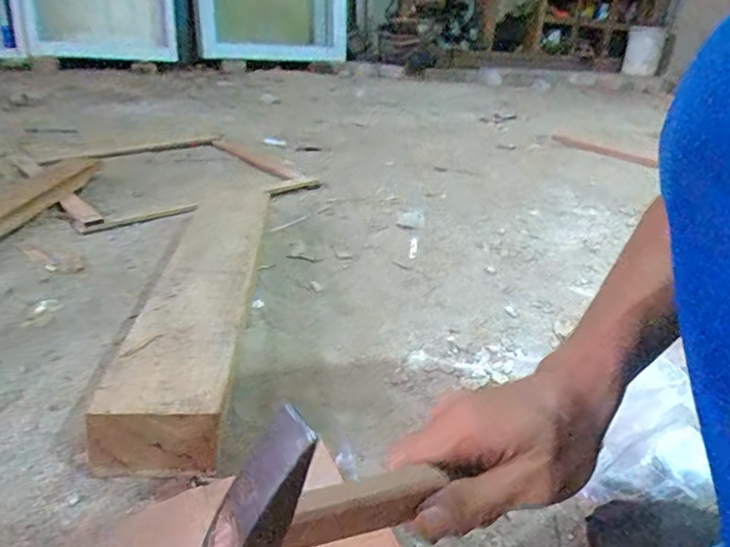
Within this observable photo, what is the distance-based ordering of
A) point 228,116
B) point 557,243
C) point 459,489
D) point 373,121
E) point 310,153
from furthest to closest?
point 228,116
point 373,121
point 310,153
point 557,243
point 459,489

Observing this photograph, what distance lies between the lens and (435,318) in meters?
0.80

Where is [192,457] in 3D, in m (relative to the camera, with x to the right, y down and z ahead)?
(-0.156, 0.167, 0.471)

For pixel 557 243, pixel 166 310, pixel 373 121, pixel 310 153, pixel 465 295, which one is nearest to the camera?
pixel 166 310

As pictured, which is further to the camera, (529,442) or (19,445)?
(19,445)

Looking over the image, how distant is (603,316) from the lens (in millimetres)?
350

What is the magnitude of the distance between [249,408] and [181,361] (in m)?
0.10

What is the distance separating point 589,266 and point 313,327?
0.59 meters

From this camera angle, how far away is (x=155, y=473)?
47.1 centimetres

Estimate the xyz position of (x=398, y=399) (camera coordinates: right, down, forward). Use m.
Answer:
(0.040, 0.150, 0.620)

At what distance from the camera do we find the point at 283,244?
97.1 centimetres

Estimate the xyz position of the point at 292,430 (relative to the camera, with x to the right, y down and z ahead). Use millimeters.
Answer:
(-24, 53, 176)

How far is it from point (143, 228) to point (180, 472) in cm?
65.8

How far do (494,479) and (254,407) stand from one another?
0.38 meters

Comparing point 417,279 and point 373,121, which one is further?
point 373,121

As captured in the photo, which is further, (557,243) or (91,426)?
(557,243)

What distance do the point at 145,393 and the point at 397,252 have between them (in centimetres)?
61.2

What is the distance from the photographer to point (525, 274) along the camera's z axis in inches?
37.83

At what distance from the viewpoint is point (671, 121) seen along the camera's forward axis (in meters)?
0.29

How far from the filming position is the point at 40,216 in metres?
1.02

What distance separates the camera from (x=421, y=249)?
99.8 cm

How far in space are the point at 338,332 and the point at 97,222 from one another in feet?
1.88

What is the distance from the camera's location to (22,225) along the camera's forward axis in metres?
0.98
